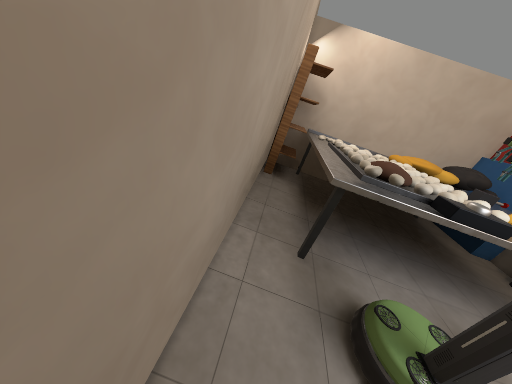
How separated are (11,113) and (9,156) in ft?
0.095

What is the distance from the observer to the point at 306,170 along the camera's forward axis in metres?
3.813

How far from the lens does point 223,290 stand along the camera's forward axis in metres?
1.137

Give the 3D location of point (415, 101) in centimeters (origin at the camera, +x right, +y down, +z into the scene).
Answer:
(262.9, -149.2, 300.6)

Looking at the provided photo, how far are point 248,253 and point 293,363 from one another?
702mm

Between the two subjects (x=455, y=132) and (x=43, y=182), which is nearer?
(x=43, y=182)

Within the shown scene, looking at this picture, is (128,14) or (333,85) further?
(333,85)

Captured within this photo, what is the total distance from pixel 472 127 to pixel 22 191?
4.835 metres

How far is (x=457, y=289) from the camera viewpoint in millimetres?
1906

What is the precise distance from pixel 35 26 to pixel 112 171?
127 mm

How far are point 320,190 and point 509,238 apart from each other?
2.156 metres

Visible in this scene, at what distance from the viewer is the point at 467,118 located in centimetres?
297.0

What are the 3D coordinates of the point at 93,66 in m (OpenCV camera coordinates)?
(-0.137, -0.106, 0.154)

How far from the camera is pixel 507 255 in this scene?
2.636 m

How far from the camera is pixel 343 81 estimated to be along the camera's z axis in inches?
121.13

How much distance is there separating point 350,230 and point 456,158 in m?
2.748

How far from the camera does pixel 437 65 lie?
277.8 cm

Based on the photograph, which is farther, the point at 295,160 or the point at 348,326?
the point at 295,160

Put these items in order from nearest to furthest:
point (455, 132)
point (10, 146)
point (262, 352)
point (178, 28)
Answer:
point (10, 146), point (178, 28), point (262, 352), point (455, 132)

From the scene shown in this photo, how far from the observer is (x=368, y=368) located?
921 millimetres

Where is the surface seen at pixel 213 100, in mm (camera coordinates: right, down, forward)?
(-92, -199, 397)

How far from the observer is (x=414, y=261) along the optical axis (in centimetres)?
212.7

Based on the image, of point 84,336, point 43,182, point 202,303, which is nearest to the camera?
point 43,182
